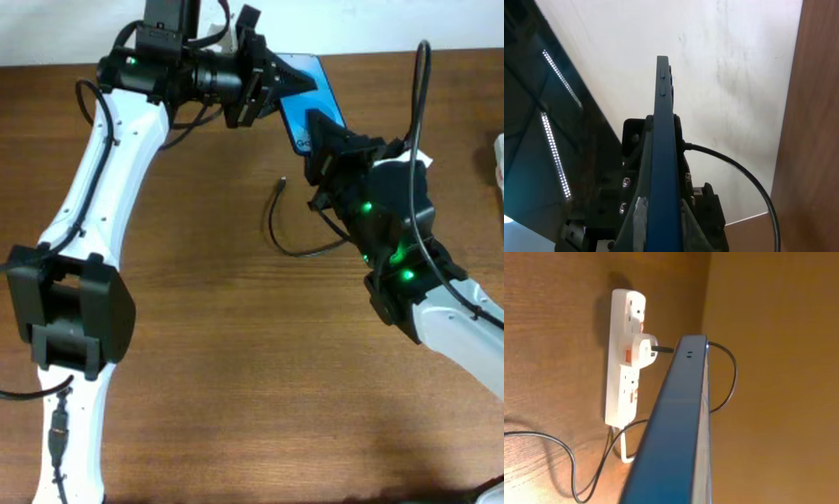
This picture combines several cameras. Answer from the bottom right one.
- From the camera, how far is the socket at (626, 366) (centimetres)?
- 44.6 centimetres
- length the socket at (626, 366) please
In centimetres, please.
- 20.5 centimetres
